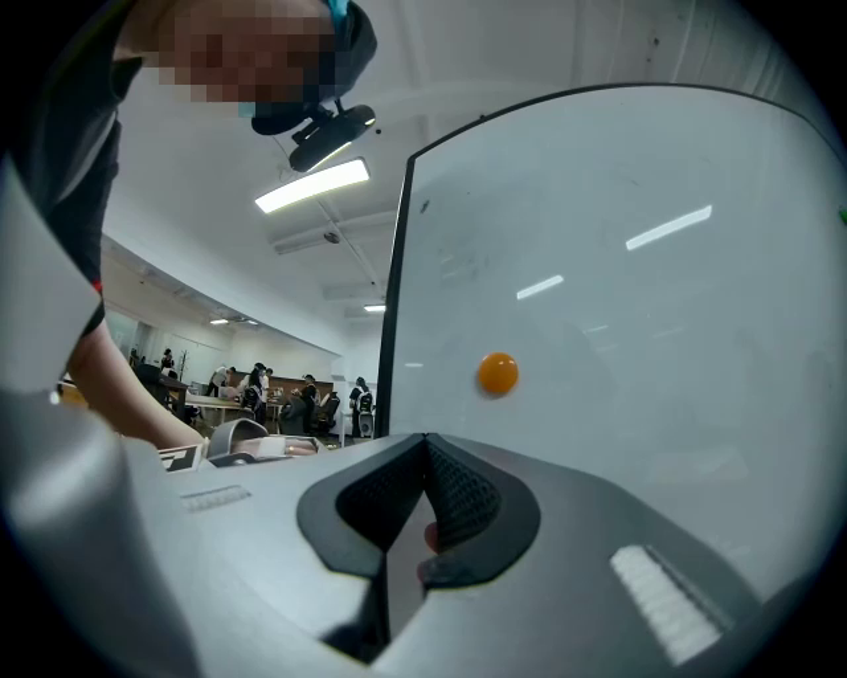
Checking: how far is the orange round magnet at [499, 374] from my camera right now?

around 15.1 centimeters

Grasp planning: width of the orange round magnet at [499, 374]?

around 3.2 centimeters

